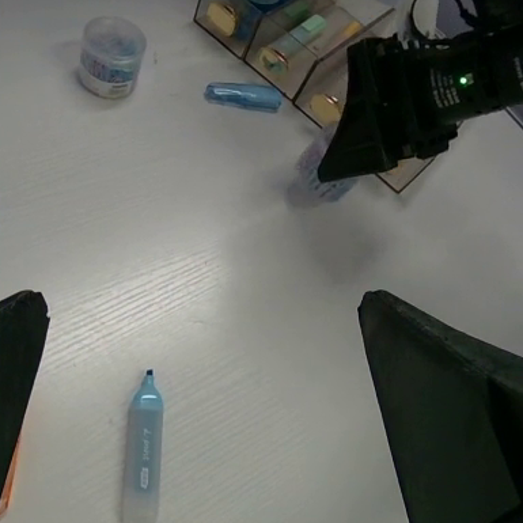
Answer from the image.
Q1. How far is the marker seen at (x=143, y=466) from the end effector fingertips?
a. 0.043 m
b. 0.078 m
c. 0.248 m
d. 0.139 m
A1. c

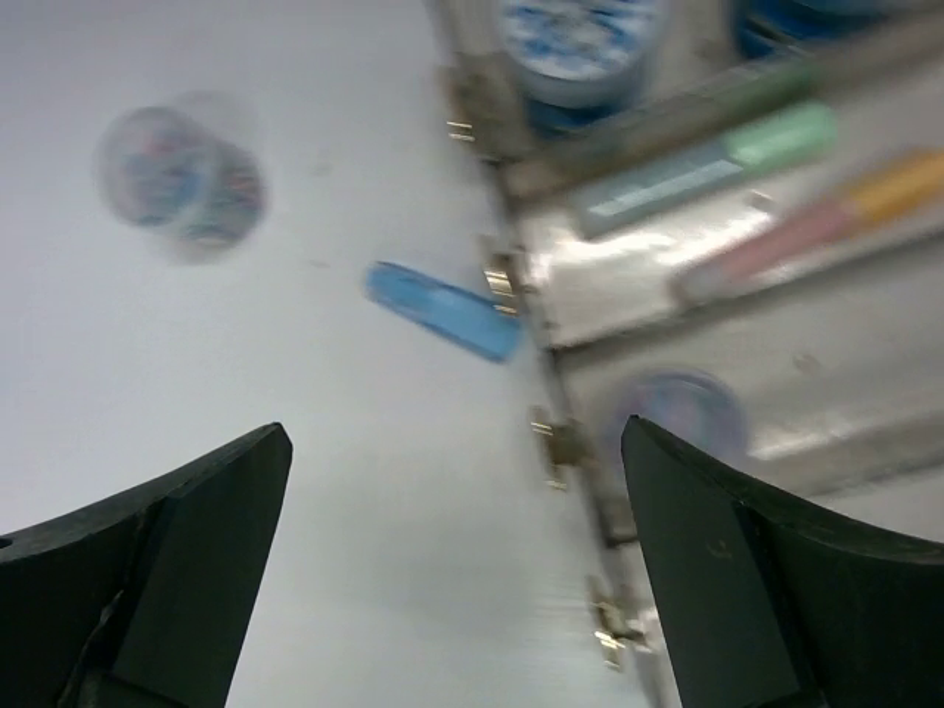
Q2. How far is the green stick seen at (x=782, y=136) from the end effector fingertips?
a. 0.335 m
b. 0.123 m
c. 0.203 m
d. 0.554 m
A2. c

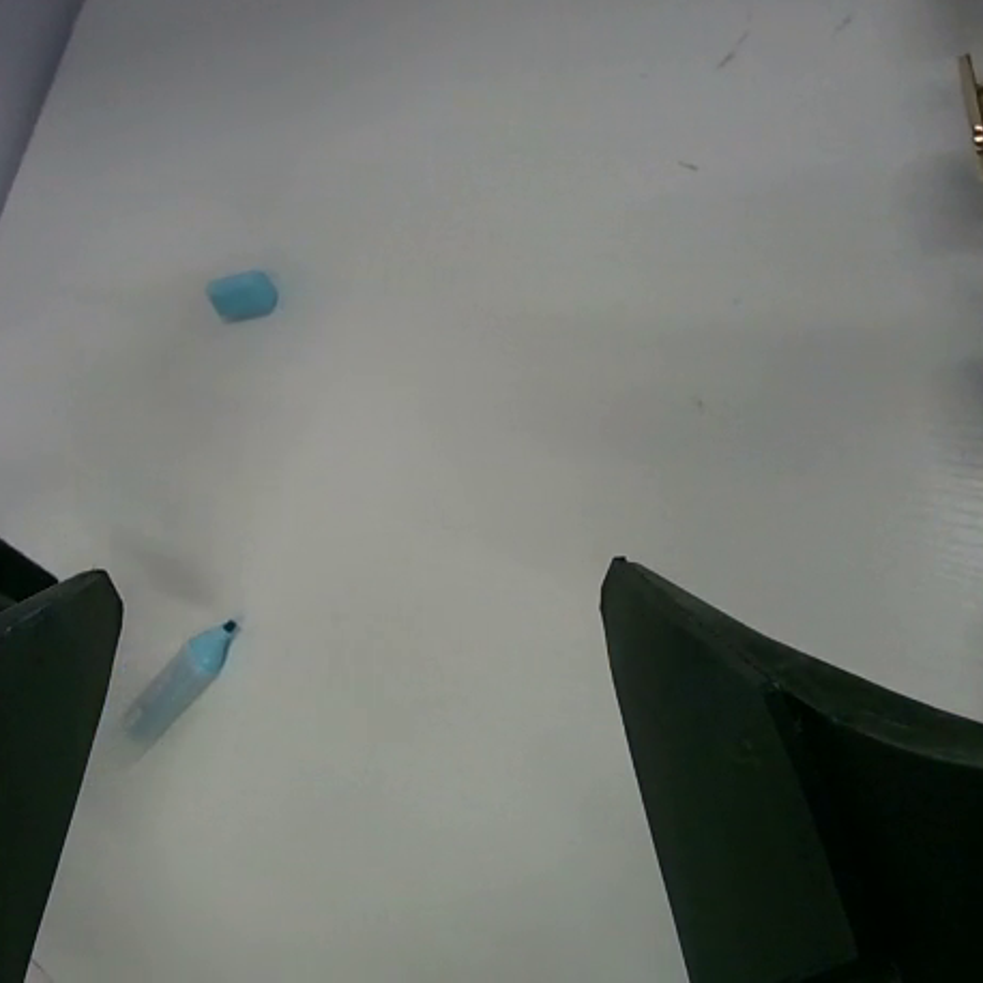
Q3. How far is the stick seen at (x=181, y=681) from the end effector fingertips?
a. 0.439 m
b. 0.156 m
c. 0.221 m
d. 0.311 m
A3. d

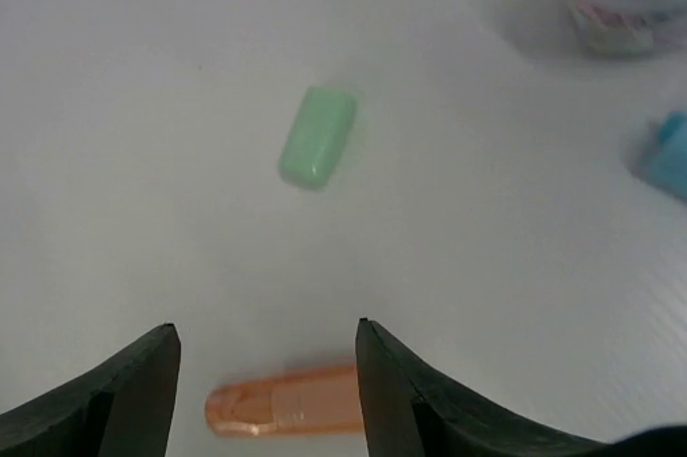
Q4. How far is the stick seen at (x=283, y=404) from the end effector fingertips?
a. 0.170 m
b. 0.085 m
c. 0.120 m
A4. b

